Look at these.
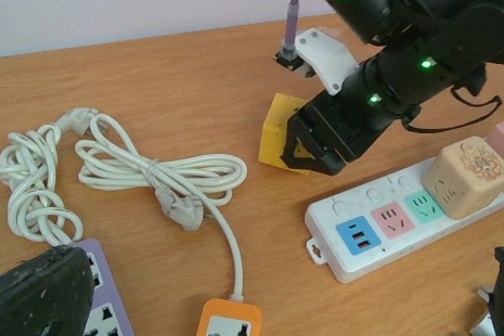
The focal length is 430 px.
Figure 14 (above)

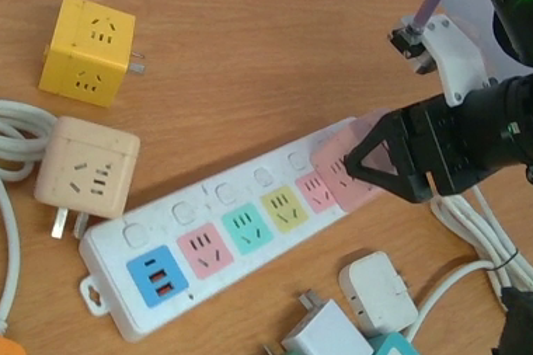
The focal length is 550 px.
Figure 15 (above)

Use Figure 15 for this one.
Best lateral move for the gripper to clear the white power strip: right.
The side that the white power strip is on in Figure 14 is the right.
